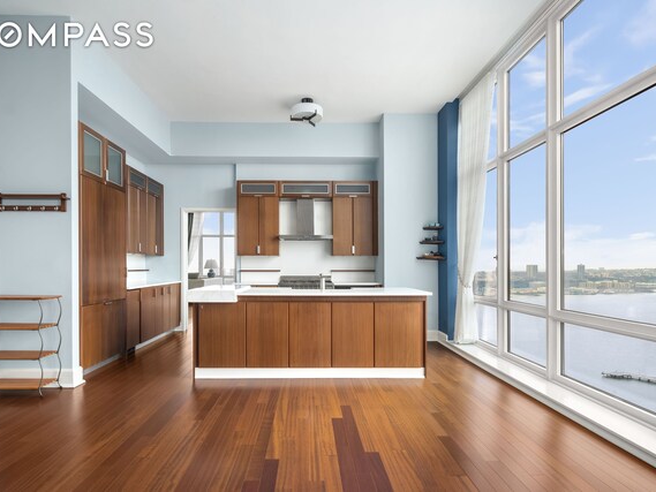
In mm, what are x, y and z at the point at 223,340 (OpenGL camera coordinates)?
(-1061, -954, -4061)

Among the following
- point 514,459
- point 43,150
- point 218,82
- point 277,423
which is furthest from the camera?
point 218,82

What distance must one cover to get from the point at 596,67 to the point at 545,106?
1.98 ft

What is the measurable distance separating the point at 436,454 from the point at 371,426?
1.75ft

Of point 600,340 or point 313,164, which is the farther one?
point 313,164

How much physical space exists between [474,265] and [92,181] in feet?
14.6

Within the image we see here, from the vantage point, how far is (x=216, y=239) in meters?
10.1

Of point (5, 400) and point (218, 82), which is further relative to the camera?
point (218, 82)

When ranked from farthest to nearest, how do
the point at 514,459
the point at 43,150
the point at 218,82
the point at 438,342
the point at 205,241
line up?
the point at 205,241 > the point at 438,342 > the point at 218,82 > the point at 43,150 > the point at 514,459

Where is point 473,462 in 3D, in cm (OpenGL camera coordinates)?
(83, -125, -237)

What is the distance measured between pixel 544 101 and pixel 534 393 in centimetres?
263

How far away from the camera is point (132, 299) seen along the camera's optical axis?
16.6ft

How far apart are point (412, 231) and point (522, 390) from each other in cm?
289

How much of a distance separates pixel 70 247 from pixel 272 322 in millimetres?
2011

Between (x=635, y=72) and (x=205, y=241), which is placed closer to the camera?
(x=635, y=72)

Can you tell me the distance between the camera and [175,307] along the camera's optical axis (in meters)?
6.65

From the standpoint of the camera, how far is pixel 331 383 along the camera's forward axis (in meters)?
3.92

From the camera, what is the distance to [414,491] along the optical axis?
2047mm

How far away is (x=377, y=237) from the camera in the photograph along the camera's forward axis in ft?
21.3

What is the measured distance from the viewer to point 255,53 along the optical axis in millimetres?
4285

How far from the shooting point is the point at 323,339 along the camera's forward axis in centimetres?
411

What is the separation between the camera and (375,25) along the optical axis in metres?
3.86

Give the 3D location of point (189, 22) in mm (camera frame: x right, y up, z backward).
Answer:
(-1276, 2060, -3694)
